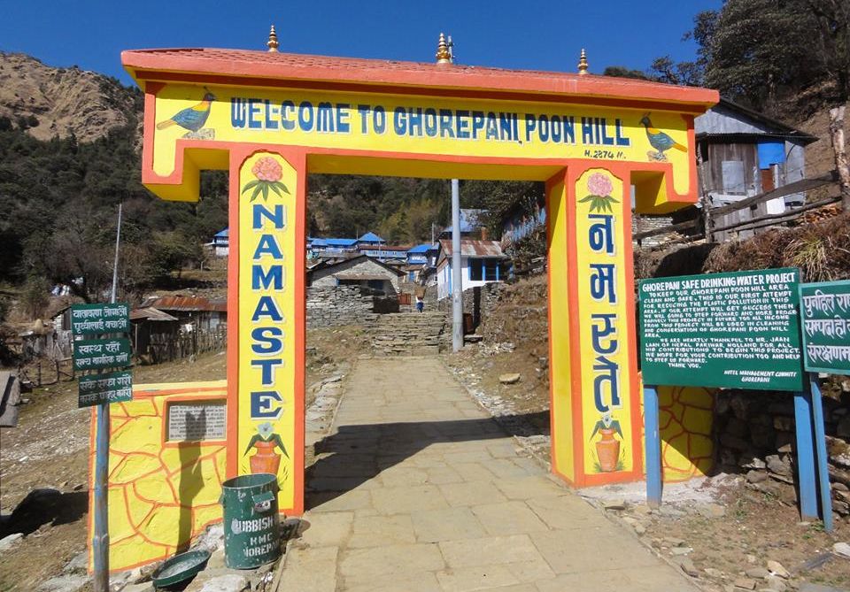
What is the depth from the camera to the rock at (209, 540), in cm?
437.1
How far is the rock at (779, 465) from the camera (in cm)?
441.0
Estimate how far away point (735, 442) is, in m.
5.062
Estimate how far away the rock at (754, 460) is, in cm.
479.3
